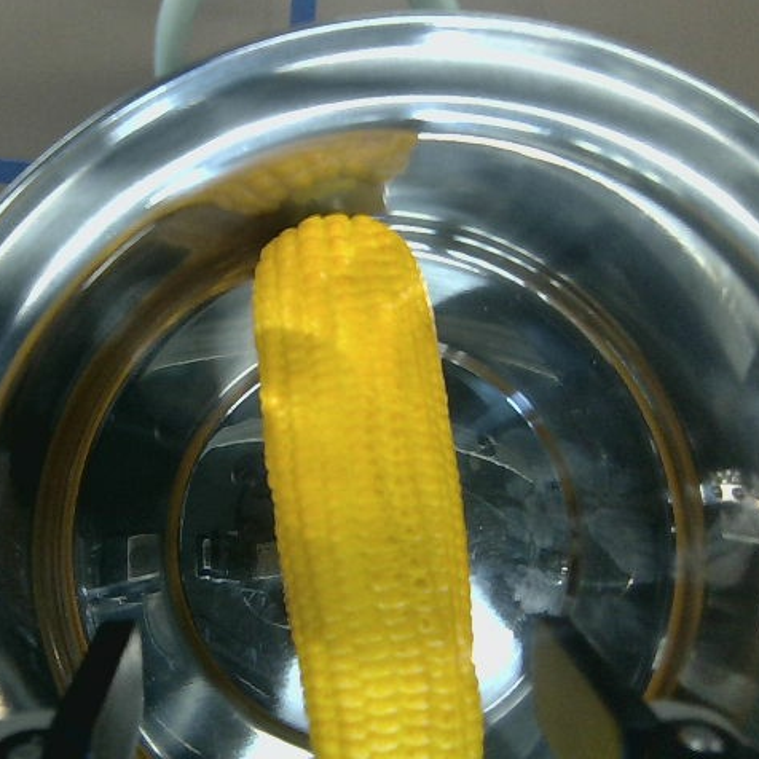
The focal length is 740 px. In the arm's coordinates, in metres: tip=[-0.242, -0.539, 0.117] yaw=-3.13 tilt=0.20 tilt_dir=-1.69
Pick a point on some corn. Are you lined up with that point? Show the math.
Corn: pixel (356, 423)
Spot straight below the gripper: (321, 617)
Error right in the picture ≈ 0.010 m
Error up in the picture ≈ 0.048 m
Picture right, in the arm's axes = (cos(yaw), sin(yaw)) = (cos(-3.13), sin(-3.13)) = (-1.000, -0.012)
Picture up, in the arm's axes = (-sin(yaw), cos(yaw)) = (0.012, -1.000)
Move = error right * picture right + error up * picture up = 0.010 * (-1.000, -0.012) + 0.048 * (0.012, -1.000) = (-0.009, -0.048) m
New position = tip + move = (-0.242, -0.539) + (-0.009, -0.048) = (-0.251, -0.587) m
Distance to move = sqrt((-0.009)^2 + (-0.048)^2) = 0.049 m
Lined up (within 0.02 m)? 0.049 >= 0.02, so no
